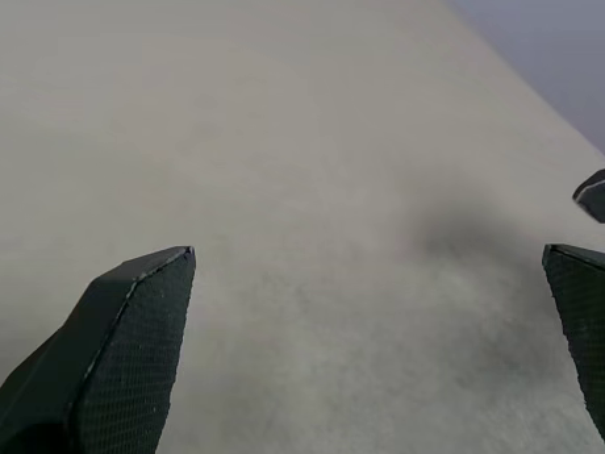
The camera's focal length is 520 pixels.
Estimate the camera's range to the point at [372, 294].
22.0 cm.
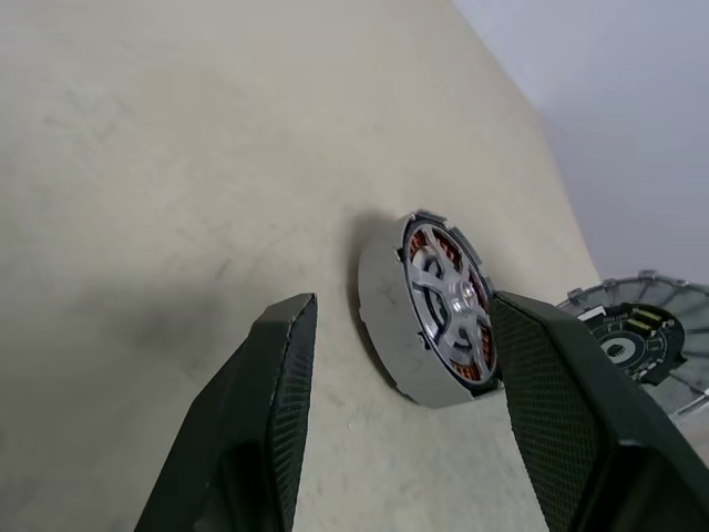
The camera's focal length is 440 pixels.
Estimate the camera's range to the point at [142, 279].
9.8 cm.
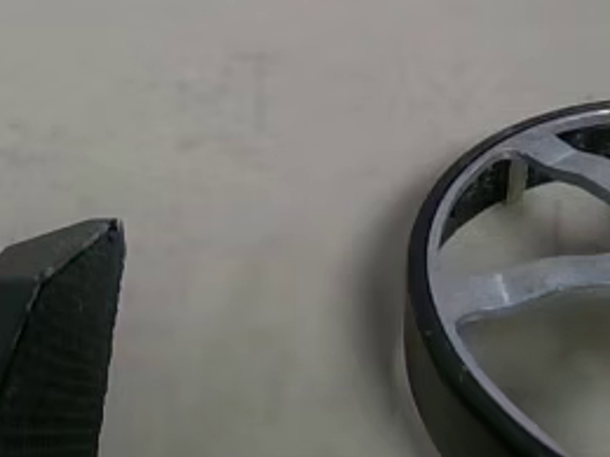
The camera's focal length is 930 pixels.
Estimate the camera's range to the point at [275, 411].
10.3 cm.
